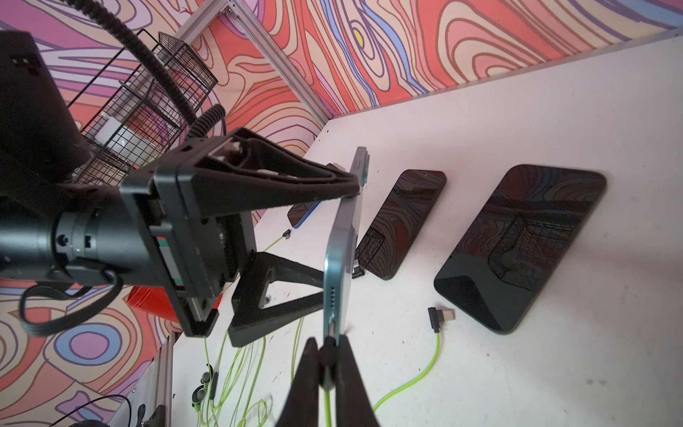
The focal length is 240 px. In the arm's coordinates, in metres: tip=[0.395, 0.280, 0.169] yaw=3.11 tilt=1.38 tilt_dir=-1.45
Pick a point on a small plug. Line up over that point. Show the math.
Small plug: pixel (439, 315)
Going straight down, the gripper lands at: (331, 349)
Error right in the image ≈ 0.013 m
Error up in the image ≈ 0.072 m
Image right, in the arm's axes = (cos(yaw), sin(yaw)) = (cos(3.11), sin(3.11)) = (-1.000, 0.032)
Image up, in the arm's axes = (-sin(yaw), cos(yaw)) = (-0.032, -1.000)
Move = error right × image right + error up × image up = 0.013 × (-1.000, 0.032) + 0.072 × (-0.032, -1.000) = (-0.015, -0.072) m
New position = tip + move = (0.395, 0.280) + (-0.015, -0.072) = (0.380, 0.208) m
Distance to move = √((-0.015)² + (-0.072)²) = 0.074 m
Lined up before the move (within 0.02 m)? 0.074 ≥ 0.02, so no
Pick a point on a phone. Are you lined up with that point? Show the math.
Phone: pixel (382, 248)
Going straight down, the gripper lands at: (331, 349)
Error right in the image ≈ -0.027 m (as if seen from straight overhead; perspective puts the point's pixel right of the landing spot)
Error up in the image ≈ 0.168 m
Image right, in the arm's axes = (cos(yaw), sin(yaw)) = (cos(3.11), sin(3.11)) = (-1.000, 0.032)
Image up, in the arm's axes = (-sin(yaw), cos(yaw)) = (-0.032, -1.000)
Move = error right × image right + error up × image up = -0.027 × (-1.000, 0.032) + 0.168 × (-0.032, -1.000) = (0.022, -0.169) m
New position = tip + move = (0.395, 0.280) + (0.022, -0.169) = (0.417, 0.111) m
Distance to move = √(0.022² + (-0.169)²) = 0.170 m
Lined up (within 0.02 m)? 0.170 ≥ 0.02, so no
